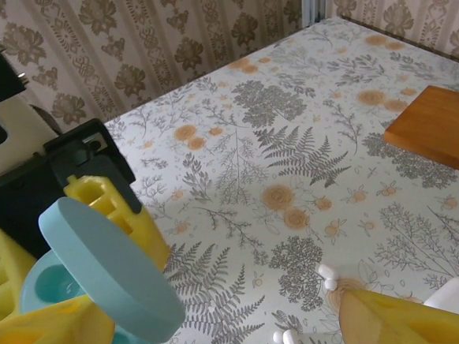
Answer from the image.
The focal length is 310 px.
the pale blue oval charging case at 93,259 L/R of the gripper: Left
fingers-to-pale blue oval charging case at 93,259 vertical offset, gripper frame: 2 centimetres up
